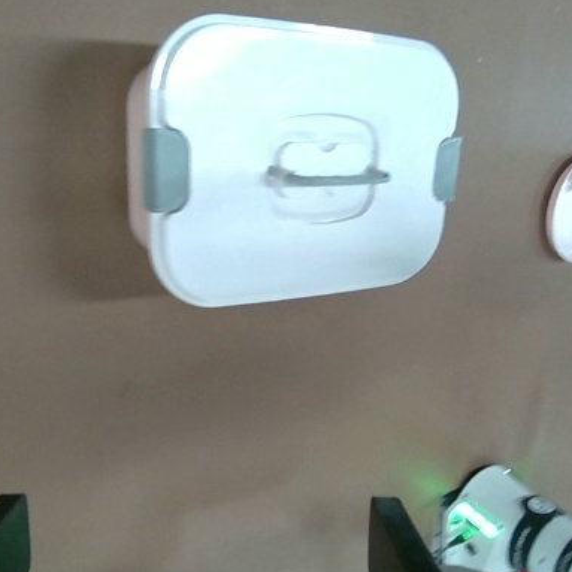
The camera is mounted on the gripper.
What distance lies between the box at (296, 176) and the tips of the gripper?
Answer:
391 millimetres
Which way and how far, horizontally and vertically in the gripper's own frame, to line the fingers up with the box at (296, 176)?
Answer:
64 millimetres right, then 148 millimetres up
